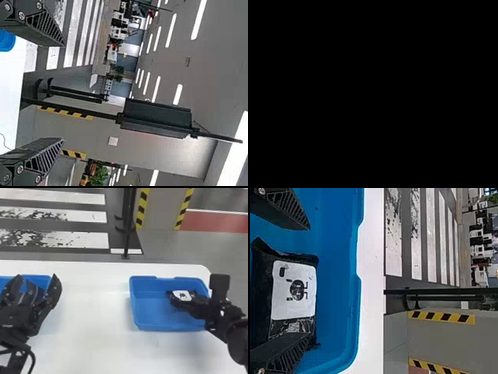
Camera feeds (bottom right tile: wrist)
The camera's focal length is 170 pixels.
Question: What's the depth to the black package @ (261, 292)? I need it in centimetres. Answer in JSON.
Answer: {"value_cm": 16.9}

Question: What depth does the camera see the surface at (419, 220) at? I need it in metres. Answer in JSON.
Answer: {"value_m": 2.788}

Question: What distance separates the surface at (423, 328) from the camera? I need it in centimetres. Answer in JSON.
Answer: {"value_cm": 213.7}

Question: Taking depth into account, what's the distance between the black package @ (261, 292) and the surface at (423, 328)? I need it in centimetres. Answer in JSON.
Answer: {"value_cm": 218.5}

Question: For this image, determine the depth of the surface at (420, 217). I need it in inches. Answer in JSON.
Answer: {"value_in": 112.7}

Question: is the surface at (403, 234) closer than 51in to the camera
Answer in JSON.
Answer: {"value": false}

